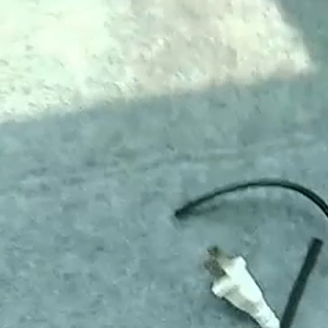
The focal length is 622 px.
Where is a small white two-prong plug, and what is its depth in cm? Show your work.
Position in the image: (237, 285)
Endpoints: (211, 246), (255, 321)
Span in pixels = √((255 − 211)² + (321 − 246)²) = 87 px
Real span ≈ 4.3 cm
Depth = focal length × real span / span in pixels = 622 × 4.3 / 87 = 30.7 cm
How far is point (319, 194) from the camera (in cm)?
32.2
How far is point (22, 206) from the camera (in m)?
0.299
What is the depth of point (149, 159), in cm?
31.0
